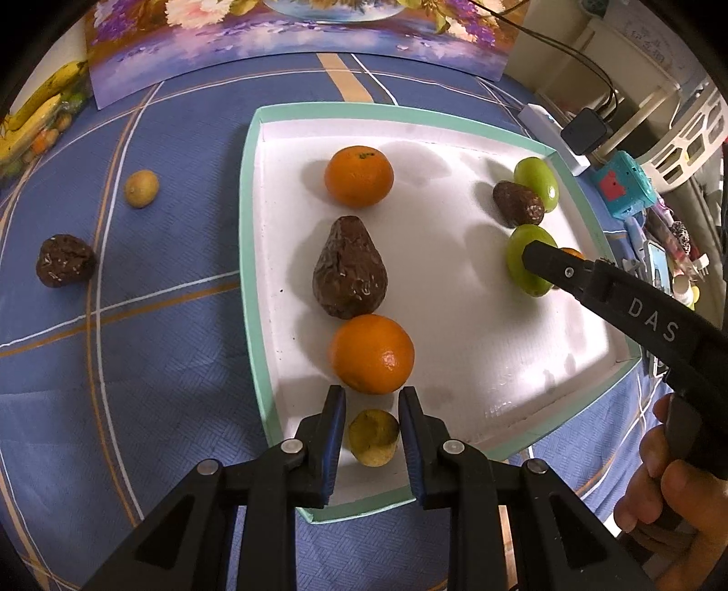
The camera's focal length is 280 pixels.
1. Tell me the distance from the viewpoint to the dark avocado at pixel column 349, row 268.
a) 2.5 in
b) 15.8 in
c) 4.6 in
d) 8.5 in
c)
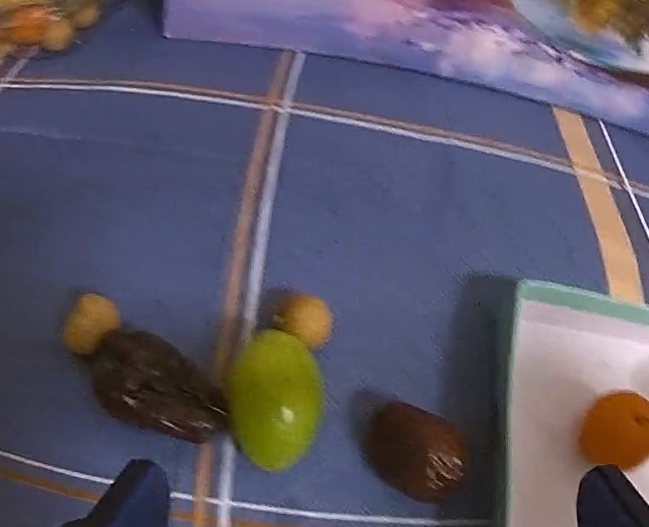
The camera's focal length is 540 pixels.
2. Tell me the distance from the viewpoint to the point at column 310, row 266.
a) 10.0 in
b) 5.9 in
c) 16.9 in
a)
